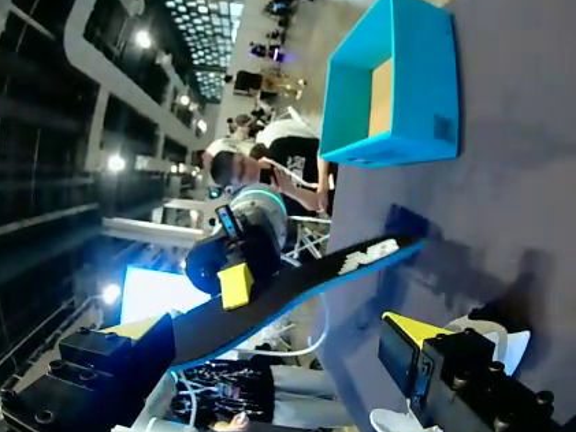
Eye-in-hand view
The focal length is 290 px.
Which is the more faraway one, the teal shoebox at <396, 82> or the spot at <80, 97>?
The spot at <80, 97>
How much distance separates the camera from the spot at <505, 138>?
About 0.31 m
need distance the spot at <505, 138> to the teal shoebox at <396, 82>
About 0.18 m
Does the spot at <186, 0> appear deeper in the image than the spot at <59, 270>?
Yes
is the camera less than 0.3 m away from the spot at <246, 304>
Yes
